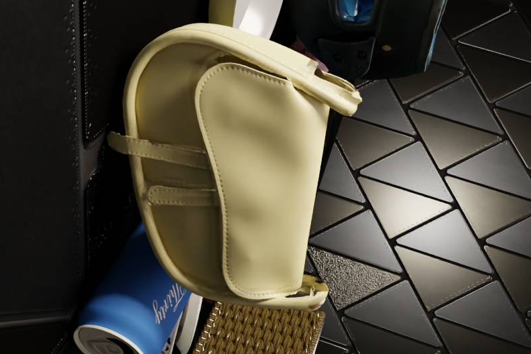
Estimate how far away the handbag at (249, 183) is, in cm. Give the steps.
Edge pixels: (227, 26), (227, 303)
Real span ≈ 23.1 cm
Span in pixels = 303 - 26 = 277 px
Focal length ≈ 620 px
Depth = focal length · real span / span in pixels = 620 · 23.1 / 277 = 51.7 cm
